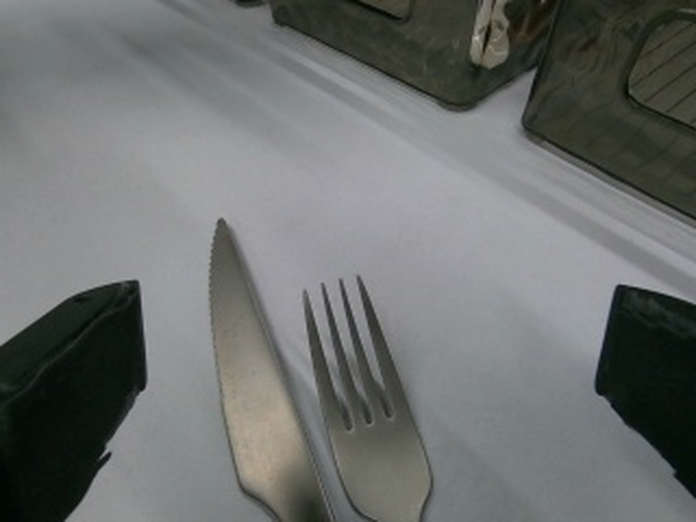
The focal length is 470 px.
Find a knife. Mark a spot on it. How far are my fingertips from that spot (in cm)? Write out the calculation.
Where the fingertips would meet: at (359, 288), depth ≈ 11.2 cm
Knife: at (251, 381), depth ≈ 14.0 cm
Ahead = object depth − fingertip depth = 14.0 − 11.2 = 2.8 cm
Right of the fingertips ≈ -3.0 cm
Down from the fingertips ≈ 2.9 cm
Distance = √(ahead² + right² + down²) = √(2.8² + (-3.0)² + 2.9²) = 5.0 cm
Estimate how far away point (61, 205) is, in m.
0.20
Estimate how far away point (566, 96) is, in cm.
17.8
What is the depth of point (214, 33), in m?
0.29
